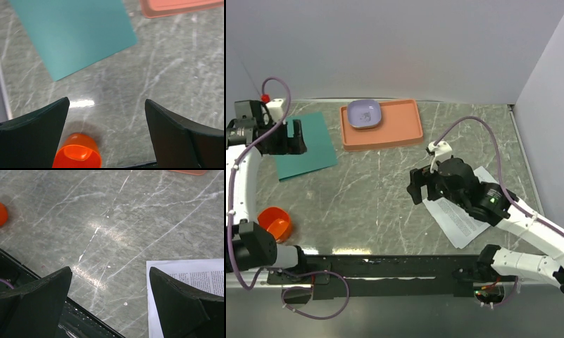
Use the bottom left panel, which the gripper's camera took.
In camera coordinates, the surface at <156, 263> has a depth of 0.349 metres.
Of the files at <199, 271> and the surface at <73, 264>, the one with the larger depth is the surface at <73, 264>.
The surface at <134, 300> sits 0.355 metres from the camera.
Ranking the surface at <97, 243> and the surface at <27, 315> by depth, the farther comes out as the surface at <97, 243>.
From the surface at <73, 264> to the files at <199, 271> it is 0.332 metres.
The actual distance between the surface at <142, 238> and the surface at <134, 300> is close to 0.161 metres.
